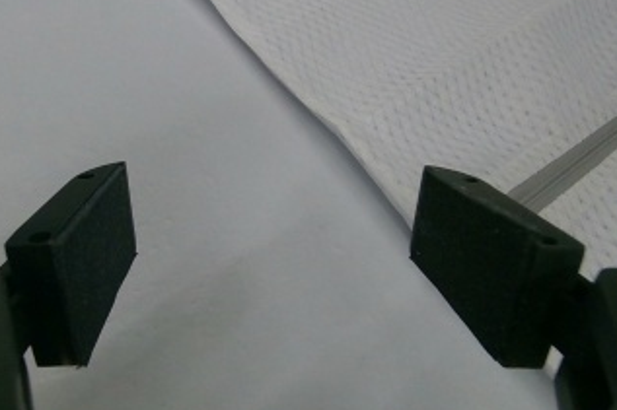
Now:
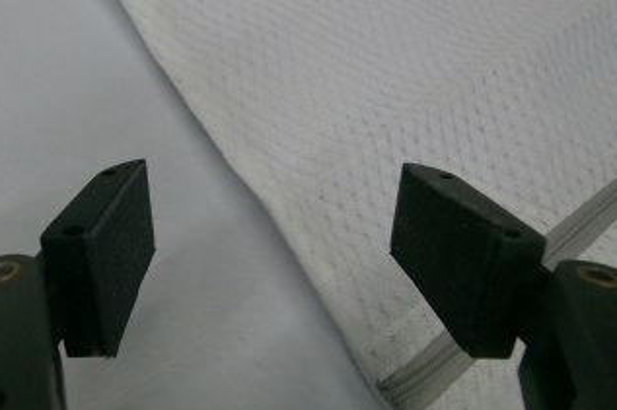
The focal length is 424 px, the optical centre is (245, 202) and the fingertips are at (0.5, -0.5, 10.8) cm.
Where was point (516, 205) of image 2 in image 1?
[533, 134]
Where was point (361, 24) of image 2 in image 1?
[392, 10]
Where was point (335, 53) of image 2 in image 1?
[374, 31]
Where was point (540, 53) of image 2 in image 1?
[538, 28]
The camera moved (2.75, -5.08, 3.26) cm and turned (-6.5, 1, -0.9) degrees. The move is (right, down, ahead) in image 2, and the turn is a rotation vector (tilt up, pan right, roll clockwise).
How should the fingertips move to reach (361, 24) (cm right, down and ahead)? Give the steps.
Same point in image 1: (392, 10)
Lens distortion: small
Corrected for the turn = (392, 10) rotated by (6.5, -1, 0.9) degrees = (396, -47)
Shift in y = -47 − 24 = -71 px
Pixels from centre = -47 − 202 = -249 px
Depth = (focal length × move down − pixels from centre × move ahead) / shift = (424 × (-5.08) − (-249) × 3.26) / (-71) = (-2153.92 − (-811.74)) / (-71) = -1342.18 / (-71) = 18.9 cm
Right of the camera = (x − centre x) × depth / focal length = (361 − 245) × 18.9 / 424 = 5.2 cm
Down from the camera = (y − centre y) × depth / focal length = (24 − 202) × 18.9 / 424 = -7.9 cm
Offset = (right, down, depth) − fingertips = (5.2, -7.9, 18.9) − (0.5, -0.5, 10.8) = (4.7, -7.4, 8.1) cm
Between the fingers? no
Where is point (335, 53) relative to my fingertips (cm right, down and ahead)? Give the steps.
Same point in image 1: (374, 31)
Lens distortion: small
Corrected for the turn = (374, 31) rotated by (6.5, -1, 0.9) degrees = (376, -25)
Shift in y = -25 − 53 = -78 px
Pixels from centre = -25 − 202 = -227 px
Depth = (focal length × move down − pixels from centre × move ahead) / shift = (424 × (-5.08) − (-227) × 3.26) / (-78) = (-2153.92 − (-740.02)) / (-78) = -1413.9 / (-78) = 18.1 cm
Right of the camera = (x − centre x) × depth / focal length = (335 − 245) × 18.1 / 424 = 3.8 cm
Down from the camera = (y − centre y) × depth / focal length = (53 − 202) × 18.1 / 424 = -6.4 cm
Offset = (right, down, depth) − fingertips = (3.8, -6.4, 18.1) − (0.5, -0.5, 10.8) = (3.3, -5.9, 7.3) cm
Between the fingers? no
